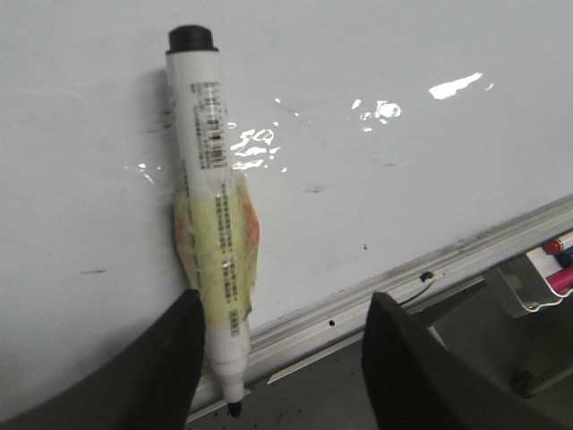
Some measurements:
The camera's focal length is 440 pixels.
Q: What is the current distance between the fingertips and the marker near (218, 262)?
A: about 1.6 inches
